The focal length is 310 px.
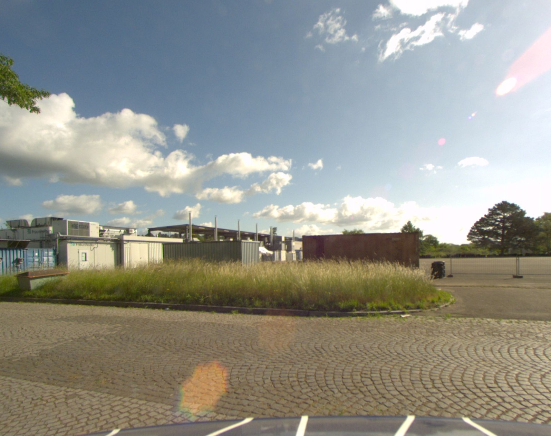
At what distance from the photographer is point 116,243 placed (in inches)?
1508

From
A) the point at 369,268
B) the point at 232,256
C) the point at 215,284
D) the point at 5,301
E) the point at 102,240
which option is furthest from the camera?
the point at 102,240

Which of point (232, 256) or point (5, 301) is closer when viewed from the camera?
point (5, 301)

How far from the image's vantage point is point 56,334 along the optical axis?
293 inches

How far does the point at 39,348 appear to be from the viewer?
6237 mm

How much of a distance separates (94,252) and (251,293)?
31.3 metres

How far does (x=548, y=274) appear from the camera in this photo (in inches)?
733

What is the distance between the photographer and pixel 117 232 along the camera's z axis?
45.6 meters

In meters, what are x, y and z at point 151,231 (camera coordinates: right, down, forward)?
(-21.50, 2.65, 57.77)

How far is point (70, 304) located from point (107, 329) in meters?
6.27

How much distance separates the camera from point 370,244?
1565 cm

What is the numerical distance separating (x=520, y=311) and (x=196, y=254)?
56.4 ft

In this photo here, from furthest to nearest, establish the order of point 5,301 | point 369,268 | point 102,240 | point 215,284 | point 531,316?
point 102,240, point 5,301, point 369,268, point 215,284, point 531,316

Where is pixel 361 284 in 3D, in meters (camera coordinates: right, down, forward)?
(2.81, 2.14, 9.79)

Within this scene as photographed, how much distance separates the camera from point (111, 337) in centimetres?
680

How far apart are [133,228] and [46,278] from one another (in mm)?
34433

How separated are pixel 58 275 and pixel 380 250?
15.1 meters

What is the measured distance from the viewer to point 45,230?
3551 centimetres

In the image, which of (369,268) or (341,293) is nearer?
(341,293)

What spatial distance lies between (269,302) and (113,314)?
16.6ft

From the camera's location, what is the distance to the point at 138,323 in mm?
8492

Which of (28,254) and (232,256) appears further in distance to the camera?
(28,254)

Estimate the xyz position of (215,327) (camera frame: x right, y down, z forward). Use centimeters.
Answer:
(-145, 270, 763)
